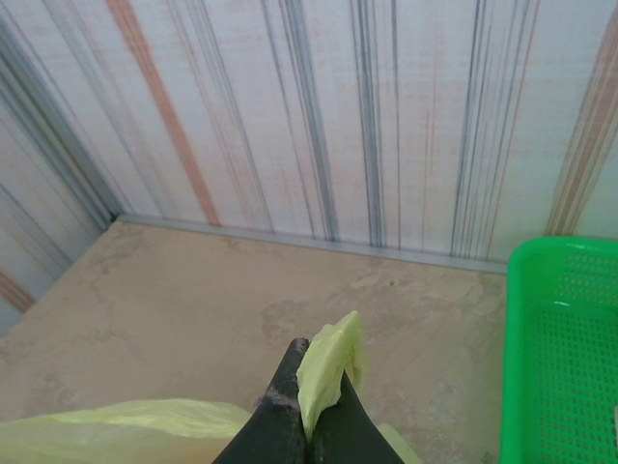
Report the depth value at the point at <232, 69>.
21.5 inches
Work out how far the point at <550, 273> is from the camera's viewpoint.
19.5 inches
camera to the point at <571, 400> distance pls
16.9 inches
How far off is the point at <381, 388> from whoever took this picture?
19.0 inches
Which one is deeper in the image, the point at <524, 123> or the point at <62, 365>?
the point at <62, 365>
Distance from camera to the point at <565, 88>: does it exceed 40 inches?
no
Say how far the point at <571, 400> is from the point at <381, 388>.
8.4 inches
